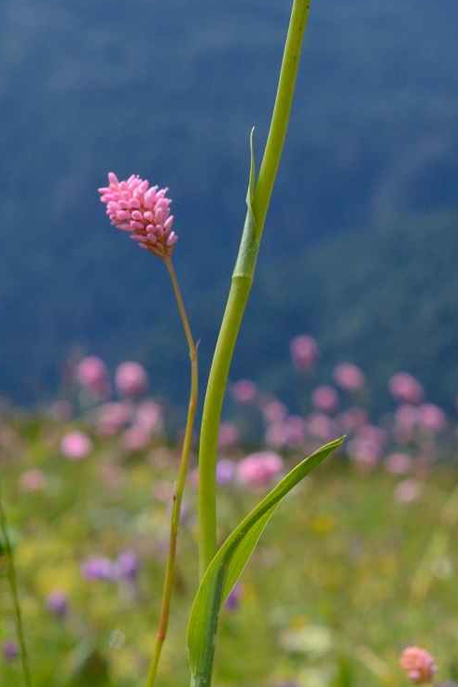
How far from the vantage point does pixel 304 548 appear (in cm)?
481

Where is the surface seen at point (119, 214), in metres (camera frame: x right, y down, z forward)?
(-0.11, -0.13, 0.90)

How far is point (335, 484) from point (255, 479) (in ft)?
13.8

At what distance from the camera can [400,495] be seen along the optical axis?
608 cm

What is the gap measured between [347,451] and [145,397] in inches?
215

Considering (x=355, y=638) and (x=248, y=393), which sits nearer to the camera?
(x=355, y=638)

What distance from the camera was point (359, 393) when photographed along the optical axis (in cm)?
521

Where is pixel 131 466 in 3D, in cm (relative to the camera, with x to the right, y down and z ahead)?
(-77, 98, 730)

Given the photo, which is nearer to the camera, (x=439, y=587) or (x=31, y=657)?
(x=31, y=657)

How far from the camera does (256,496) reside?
5172 mm

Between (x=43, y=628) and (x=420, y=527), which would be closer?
(x=43, y=628)

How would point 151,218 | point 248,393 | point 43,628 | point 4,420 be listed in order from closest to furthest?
point 151,218
point 43,628
point 248,393
point 4,420

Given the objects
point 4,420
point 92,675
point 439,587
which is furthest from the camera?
point 4,420

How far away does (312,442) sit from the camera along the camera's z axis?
5897 millimetres

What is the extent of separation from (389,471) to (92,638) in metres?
5.99

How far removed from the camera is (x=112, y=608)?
3219mm

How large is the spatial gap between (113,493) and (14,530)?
6.09 feet

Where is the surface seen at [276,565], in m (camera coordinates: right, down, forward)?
(0.23, 1.09, 4.50)

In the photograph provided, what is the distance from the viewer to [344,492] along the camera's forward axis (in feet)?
23.5

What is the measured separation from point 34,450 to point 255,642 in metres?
3.36

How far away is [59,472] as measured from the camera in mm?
6462

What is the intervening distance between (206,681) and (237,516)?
3.20m

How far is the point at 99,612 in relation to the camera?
317cm
